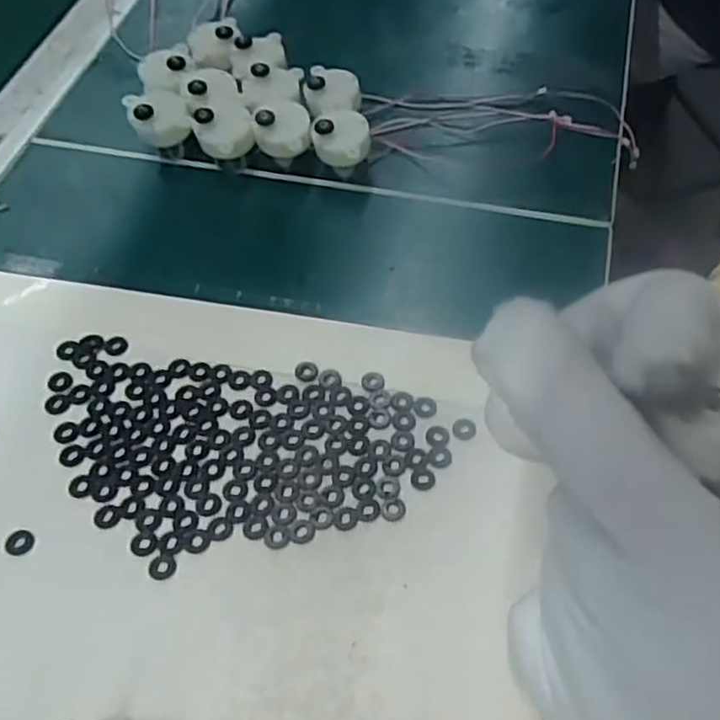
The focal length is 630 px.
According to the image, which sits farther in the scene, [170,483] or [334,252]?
[334,252]

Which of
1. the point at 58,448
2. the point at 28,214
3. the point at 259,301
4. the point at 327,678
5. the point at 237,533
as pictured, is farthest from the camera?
the point at 28,214

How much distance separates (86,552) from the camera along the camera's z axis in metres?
0.275

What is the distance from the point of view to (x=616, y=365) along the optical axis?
0.135 meters

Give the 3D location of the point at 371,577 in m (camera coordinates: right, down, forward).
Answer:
(0.006, 0.090, 0.253)

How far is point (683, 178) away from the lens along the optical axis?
1367 mm

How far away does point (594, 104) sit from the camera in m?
0.399

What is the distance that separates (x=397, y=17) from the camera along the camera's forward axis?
490mm

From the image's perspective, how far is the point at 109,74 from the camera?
1.495 feet

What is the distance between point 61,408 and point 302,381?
0.111 meters

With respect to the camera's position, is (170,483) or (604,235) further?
(604,235)

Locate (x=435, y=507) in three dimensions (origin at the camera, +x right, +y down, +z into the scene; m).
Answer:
(0.034, 0.064, 0.263)

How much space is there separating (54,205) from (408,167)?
0.661 ft

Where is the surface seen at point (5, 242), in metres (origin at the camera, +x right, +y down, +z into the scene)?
(-0.183, -0.058, 0.380)

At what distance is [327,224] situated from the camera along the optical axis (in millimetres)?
376

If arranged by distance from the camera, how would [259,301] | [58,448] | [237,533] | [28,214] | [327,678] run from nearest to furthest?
[327,678] → [237,533] → [58,448] → [259,301] → [28,214]

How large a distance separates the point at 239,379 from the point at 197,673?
5.19 inches

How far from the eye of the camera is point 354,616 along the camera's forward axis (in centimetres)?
24.5

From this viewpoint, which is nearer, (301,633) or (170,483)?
(301,633)

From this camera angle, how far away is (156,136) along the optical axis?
38.8 cm

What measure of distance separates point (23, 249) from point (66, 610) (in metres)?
0.204

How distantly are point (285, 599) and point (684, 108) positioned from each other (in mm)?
1430
